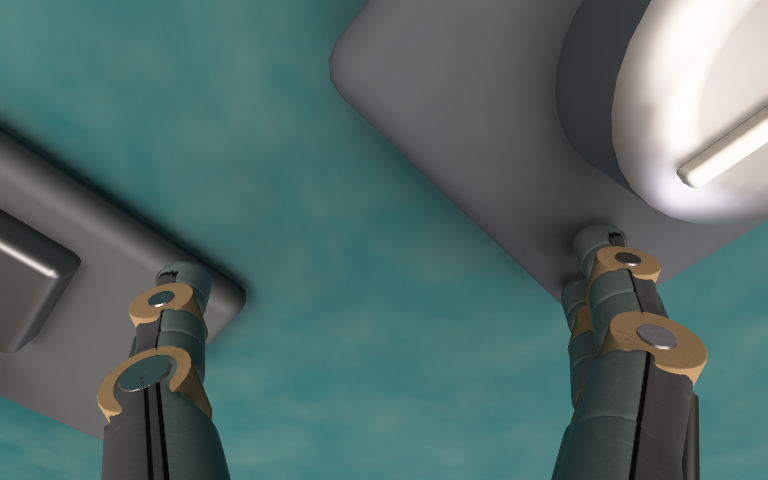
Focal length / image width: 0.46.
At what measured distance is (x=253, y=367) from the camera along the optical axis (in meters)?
0.197

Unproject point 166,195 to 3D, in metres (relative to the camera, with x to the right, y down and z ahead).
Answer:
(-0.087, -0.018, 0.149)

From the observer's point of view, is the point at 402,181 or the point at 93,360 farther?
the point at 93,360

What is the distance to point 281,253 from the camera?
0.161 meters

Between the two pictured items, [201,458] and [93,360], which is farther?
[93,360]

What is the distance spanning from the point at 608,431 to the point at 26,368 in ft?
0.782

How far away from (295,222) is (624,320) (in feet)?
0.390

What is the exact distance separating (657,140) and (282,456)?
10.17 inches

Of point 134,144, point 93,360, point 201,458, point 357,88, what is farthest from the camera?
point 93,360

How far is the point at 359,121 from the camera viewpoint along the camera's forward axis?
132 mm

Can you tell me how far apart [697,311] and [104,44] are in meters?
0.260

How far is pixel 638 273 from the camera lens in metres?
0.085

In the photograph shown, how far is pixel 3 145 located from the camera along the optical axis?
0.128 metres

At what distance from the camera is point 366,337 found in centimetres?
18.4

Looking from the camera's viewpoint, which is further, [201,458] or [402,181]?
[402,181]

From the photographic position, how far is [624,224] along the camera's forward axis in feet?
0.363

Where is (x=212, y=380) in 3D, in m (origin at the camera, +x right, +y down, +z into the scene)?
(-0.094, 0.077, 0.203)

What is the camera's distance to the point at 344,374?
0.648 feet

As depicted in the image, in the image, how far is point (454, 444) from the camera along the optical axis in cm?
22.6

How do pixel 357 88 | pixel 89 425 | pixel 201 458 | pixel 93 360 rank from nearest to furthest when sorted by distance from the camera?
pixel 201 458, pixel 357 88, pixel 93 360, pixel 89 425

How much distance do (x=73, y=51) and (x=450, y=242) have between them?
15.0 centimetres

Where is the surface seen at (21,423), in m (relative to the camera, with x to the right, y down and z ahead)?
(-0.223, 0.113, 0.227)

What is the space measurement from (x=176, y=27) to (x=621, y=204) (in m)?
0.148
